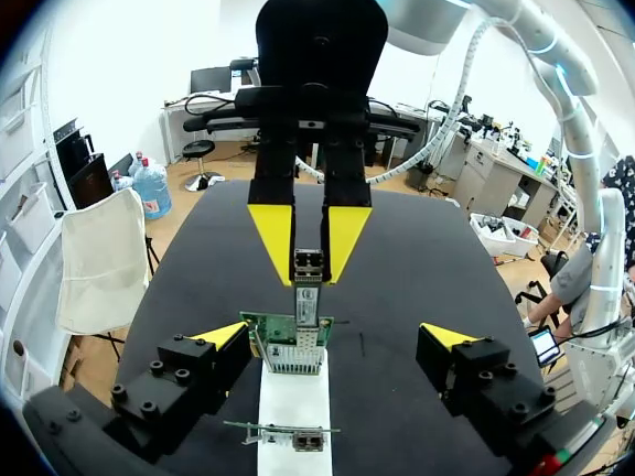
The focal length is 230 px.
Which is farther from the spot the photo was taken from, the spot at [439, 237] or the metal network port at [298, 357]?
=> spot at [439, 237]
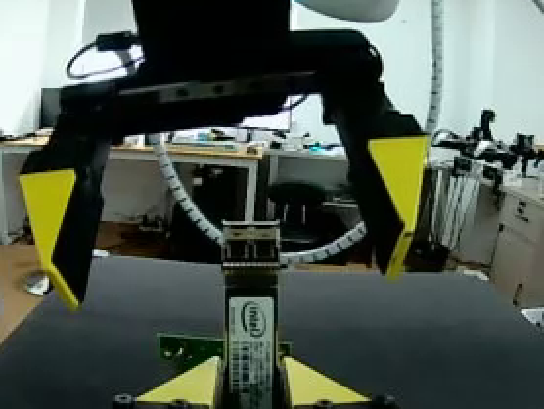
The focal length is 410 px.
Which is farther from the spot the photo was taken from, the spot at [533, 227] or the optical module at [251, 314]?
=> spot at [533, 227]
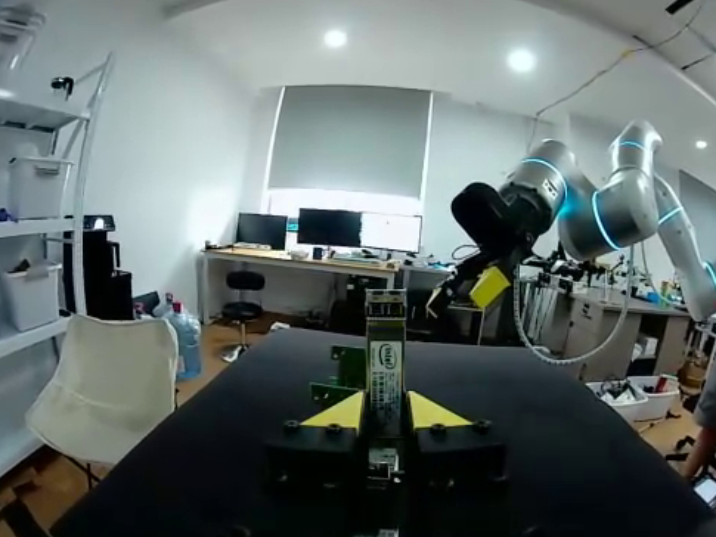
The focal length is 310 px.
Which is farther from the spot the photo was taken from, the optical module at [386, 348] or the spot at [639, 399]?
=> spot at [639, 399]
